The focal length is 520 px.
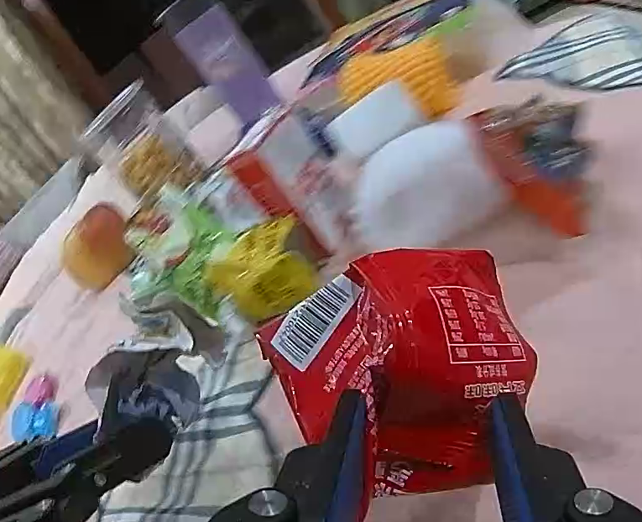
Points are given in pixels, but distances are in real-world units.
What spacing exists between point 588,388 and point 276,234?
182 mm

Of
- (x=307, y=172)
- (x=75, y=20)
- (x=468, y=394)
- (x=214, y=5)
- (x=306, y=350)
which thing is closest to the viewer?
(x=468, y=394)

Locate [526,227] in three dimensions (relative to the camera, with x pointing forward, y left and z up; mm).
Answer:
(233, -98, 17)

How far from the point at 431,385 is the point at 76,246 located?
514 mm

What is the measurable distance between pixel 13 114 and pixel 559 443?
119.10 inches

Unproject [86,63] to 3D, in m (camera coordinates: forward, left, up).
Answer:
(2.590, 1.383, 1.103)

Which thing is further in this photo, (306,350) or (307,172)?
(307,172)

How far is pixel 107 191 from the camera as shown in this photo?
181.5cm

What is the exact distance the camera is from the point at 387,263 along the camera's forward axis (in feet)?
0.480

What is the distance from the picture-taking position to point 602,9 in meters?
1.498

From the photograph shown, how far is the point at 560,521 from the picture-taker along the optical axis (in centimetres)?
7.0

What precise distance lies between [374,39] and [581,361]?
15.72 inches

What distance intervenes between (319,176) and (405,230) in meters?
0.090

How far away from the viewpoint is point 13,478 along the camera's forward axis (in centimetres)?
19.4

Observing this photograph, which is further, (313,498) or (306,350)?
(306,350)

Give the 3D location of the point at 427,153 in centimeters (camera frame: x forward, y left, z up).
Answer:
(24.3, -5.1, 5.3)

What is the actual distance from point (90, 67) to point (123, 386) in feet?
9.688

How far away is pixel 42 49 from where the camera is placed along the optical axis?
2.412 metres

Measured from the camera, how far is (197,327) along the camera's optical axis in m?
0.210

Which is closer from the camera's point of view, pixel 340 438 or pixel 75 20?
pixel 340 438

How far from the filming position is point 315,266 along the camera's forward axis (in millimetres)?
308

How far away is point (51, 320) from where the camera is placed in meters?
0.625

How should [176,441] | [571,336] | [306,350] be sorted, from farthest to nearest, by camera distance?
[176,441] → [571,336] → [306,350]
